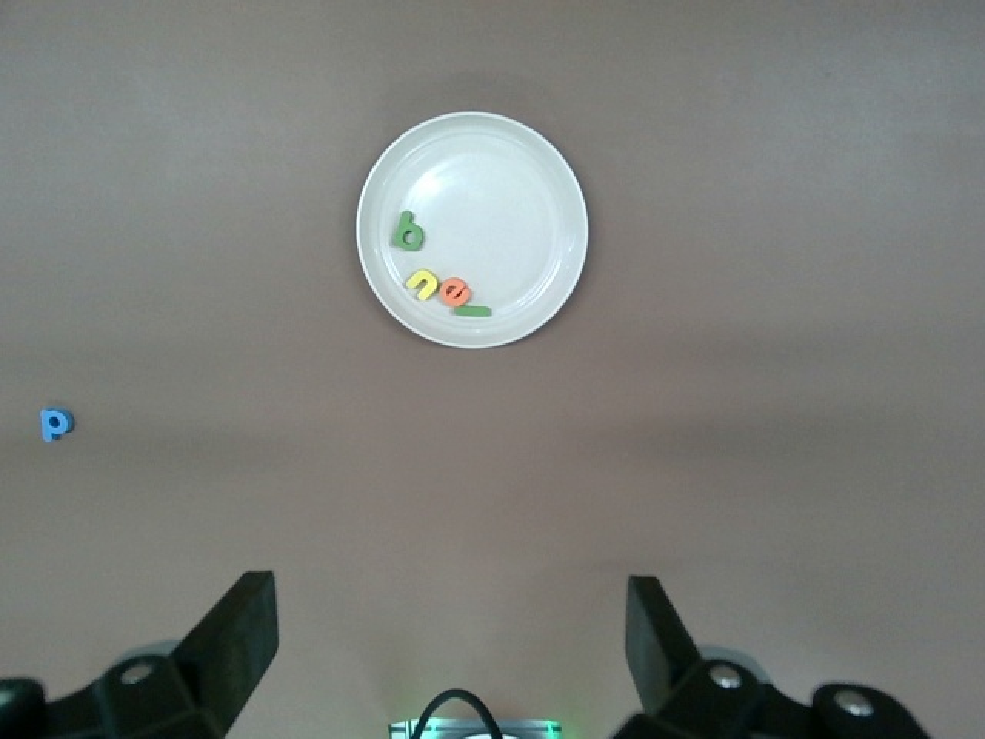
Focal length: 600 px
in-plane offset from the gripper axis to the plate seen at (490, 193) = right: 0.4 in, up: 6.8 in
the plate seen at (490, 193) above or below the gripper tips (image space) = above
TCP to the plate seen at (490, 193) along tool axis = 14.9 in
